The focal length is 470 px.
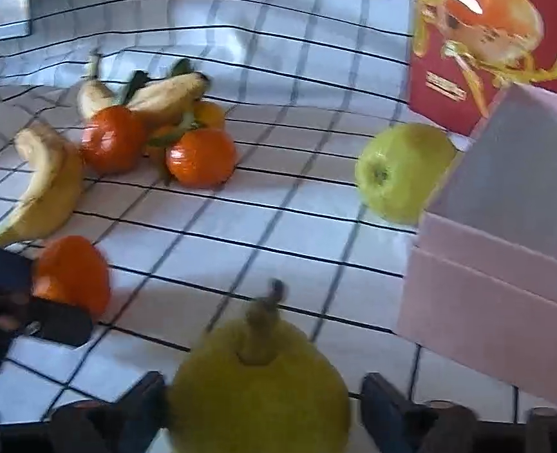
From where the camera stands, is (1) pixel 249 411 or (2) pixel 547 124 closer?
(1) pixel 249 411

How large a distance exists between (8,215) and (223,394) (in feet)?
0.90

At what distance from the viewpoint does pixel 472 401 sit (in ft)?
0.59

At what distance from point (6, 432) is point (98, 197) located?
10.36 inches

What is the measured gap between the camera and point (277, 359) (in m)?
0.11

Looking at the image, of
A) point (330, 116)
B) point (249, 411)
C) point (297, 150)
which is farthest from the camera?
point (330, 116)

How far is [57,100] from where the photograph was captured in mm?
454

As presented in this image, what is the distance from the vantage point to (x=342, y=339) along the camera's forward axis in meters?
0.21

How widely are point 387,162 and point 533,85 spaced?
159mm

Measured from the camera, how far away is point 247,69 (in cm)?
42.4

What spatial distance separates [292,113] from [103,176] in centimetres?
17.1

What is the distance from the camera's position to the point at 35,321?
158 mm

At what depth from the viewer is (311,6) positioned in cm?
44.6

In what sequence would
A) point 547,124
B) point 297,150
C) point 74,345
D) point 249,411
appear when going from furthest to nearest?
point 297,150
point 547,124
point 74,345
point 249,411

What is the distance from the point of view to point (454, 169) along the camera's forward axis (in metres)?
0.20

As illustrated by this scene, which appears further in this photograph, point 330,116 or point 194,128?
point 330,116

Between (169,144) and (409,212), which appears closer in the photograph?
(409,212)

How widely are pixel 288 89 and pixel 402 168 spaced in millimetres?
211

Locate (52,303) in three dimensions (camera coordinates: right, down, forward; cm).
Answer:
(-8.8, 2.9, 17.2)

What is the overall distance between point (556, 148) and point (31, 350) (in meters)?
0.34

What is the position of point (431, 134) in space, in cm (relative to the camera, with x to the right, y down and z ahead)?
(8.5, -5.1, 25.5)

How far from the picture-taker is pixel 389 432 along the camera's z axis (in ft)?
0.32

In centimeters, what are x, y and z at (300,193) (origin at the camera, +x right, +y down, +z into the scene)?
(1.4, -2.1, 31.0)
